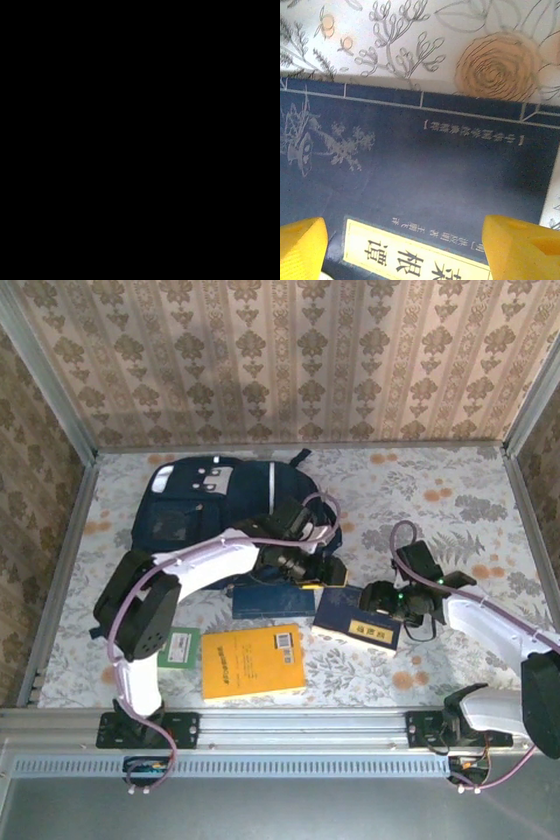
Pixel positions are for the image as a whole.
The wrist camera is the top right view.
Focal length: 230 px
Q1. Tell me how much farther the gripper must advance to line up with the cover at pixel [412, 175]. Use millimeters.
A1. 39 millimeters

